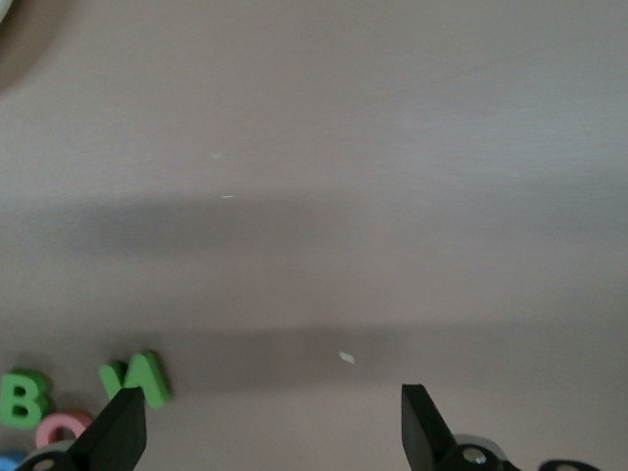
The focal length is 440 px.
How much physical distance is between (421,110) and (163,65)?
135mm

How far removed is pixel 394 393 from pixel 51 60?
0.842ft

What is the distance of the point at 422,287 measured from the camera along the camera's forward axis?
0.23 meters

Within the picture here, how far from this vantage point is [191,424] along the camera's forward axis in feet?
0.80

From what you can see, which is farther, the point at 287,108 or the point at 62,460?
the point at 287,108

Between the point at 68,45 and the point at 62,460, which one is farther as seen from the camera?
the point at 68,45

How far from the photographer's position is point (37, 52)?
22.6cm

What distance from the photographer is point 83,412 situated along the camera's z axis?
0.25m

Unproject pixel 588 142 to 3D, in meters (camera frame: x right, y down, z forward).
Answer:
(0.138, -0.047, 0.221)

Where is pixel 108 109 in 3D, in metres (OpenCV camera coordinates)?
(-0.109, -0.067, 0.227)

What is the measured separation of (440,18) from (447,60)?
21mm

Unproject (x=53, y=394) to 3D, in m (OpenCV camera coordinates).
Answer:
(-0.151, 0.092, 0.246)

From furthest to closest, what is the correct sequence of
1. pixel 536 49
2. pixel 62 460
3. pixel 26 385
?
pixel 26 385 > pixel 536 49 > pixel 62 460

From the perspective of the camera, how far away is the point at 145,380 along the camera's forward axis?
9.27 inches

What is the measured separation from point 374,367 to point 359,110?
13.6cm

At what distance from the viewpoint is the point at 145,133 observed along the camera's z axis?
0.23 metres

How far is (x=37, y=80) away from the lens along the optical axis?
0.746 feet

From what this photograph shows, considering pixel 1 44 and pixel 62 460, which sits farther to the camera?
pixel 1 44

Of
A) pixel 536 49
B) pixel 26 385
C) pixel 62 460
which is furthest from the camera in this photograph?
pixel 26 385

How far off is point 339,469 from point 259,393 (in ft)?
0.20

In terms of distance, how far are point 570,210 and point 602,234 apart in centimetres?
2.1

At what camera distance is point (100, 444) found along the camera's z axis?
114 millimetres

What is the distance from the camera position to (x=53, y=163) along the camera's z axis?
9.12 inches
